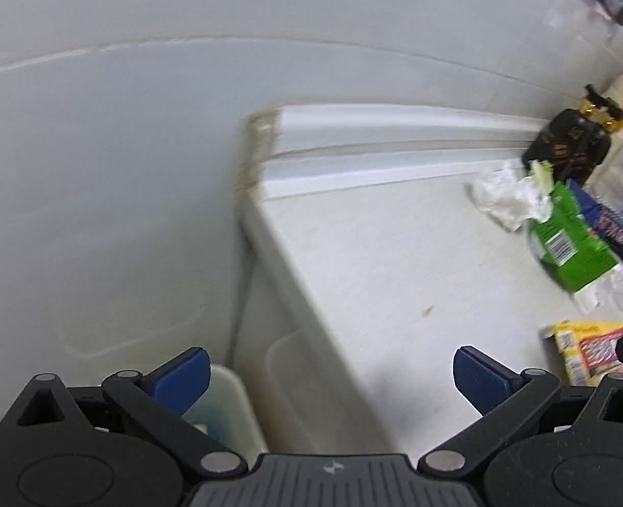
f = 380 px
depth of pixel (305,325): 9 in.
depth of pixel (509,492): 2 in.
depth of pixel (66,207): 8 in.
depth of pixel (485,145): 15 in.
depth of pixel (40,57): 5 in.
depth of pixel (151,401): 3 in.
